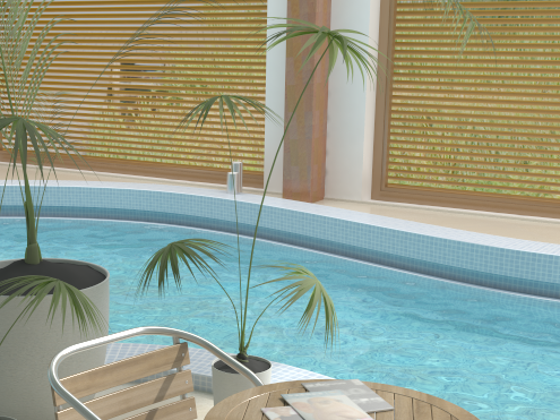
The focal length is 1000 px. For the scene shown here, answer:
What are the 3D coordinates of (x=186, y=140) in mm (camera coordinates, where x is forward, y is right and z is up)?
(11059, -1033, 757)

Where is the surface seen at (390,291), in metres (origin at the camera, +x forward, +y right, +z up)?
(7.50, 0.81, -0.60)

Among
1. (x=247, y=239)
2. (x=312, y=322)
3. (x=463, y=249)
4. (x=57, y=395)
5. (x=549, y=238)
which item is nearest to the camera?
(x=57, y=395)

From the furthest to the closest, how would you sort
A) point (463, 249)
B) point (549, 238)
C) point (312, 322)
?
1. point (549, 238)
2. point (463, 249)
3. point (312, 322)

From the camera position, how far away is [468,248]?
25.1ft

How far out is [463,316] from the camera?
6.91 m

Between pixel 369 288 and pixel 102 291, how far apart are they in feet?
12.4

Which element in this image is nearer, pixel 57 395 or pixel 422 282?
pixel 57 395

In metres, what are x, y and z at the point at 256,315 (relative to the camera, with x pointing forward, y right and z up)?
(6.80, -0.16, -0.71)

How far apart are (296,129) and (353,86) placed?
64 centimetres

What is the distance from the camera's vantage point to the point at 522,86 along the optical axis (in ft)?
30.4

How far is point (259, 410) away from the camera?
2.56m

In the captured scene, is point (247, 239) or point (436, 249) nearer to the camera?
point (436, 249)

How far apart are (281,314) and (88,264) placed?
2.65m

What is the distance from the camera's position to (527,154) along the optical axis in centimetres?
1673

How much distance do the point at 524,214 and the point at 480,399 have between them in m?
4.02

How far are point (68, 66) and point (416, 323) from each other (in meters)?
6.49

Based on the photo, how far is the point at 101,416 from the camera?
2958mm

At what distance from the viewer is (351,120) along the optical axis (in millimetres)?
9559

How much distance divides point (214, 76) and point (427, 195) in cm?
270

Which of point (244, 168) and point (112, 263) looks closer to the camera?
point (112, 263)

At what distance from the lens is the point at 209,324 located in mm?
6566

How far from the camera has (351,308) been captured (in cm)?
703
